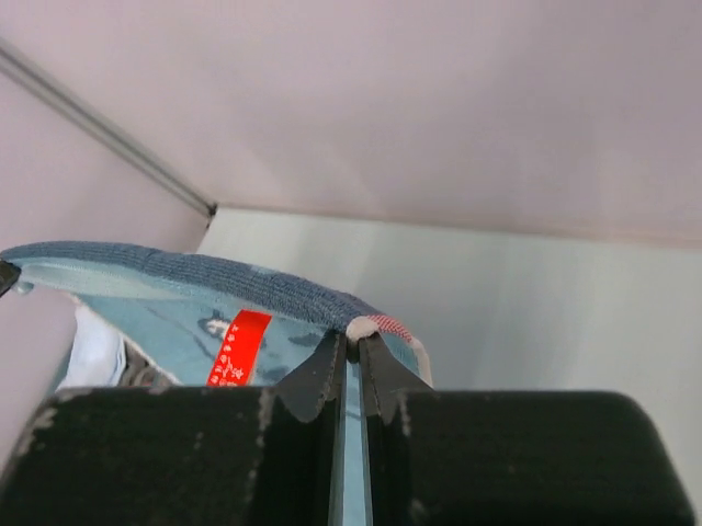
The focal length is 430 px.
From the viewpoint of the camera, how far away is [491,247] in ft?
1.645

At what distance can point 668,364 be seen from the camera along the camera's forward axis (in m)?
0.376

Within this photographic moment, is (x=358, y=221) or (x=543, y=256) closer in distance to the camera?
(x=543, y=256)

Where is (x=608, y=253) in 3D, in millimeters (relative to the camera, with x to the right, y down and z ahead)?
(260, 15, 440)

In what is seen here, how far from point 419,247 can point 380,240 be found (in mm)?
60

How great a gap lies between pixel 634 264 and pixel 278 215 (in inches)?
19.42

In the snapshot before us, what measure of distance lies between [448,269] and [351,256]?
0.462 feet

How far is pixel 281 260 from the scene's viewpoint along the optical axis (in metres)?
0.643

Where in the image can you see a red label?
[236, 346]

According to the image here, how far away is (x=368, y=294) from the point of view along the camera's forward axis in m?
0.551

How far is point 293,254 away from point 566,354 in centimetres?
39.1

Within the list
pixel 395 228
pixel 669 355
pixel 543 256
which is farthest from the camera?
pixel 395 228

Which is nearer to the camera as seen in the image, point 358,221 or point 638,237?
point 638,237

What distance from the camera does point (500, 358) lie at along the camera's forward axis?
1.457 feet

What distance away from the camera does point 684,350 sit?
1.232 ft

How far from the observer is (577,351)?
0.414 meters

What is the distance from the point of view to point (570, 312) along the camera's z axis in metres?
0.432

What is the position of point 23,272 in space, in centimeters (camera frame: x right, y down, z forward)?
(-20.4, 2.1, 24.9)
